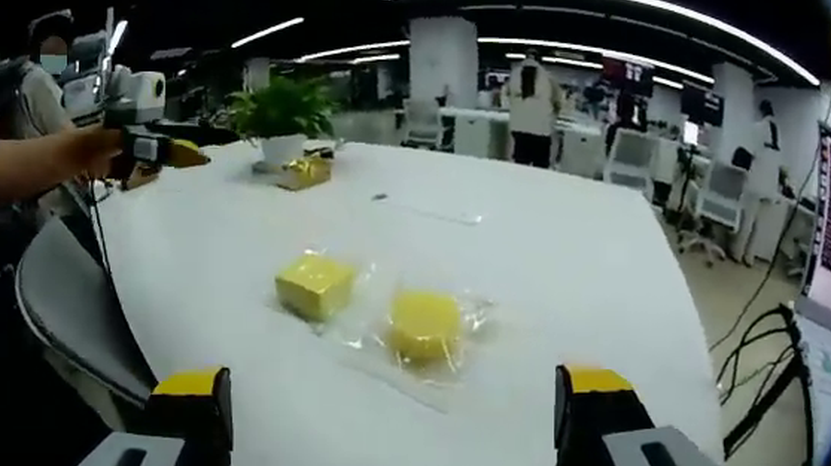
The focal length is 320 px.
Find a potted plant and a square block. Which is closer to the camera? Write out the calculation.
Potted plant: pixel (280, 112), depth: about 88.3 cm
Square block: pixel (314, 285), depth: about 36.5 cm
Depths: 36.5 < 88.3
Closer: square block
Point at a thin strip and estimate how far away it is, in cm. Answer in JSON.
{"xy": [426, 209], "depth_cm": 68.5}
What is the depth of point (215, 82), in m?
4.598
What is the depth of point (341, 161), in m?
1.124
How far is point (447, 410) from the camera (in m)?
0.252
